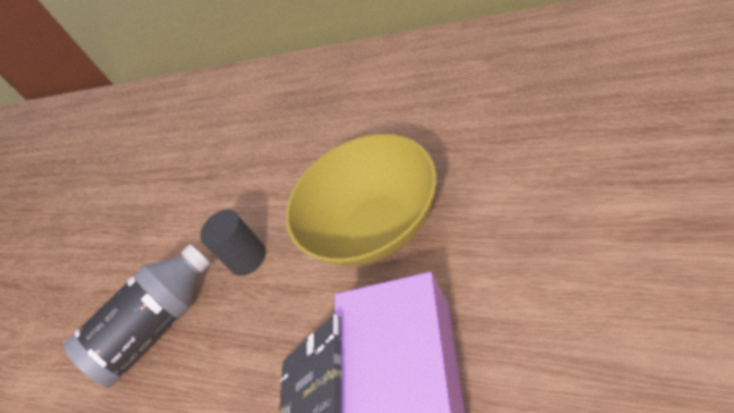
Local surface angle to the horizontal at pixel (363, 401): 0°
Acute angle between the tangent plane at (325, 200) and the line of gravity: 41°
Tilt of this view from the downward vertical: 44°
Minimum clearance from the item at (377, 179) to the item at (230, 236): 50 millimeters
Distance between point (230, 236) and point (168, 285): 80 millimeters
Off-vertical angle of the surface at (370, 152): 27°
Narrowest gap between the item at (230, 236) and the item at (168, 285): 10 millimeters
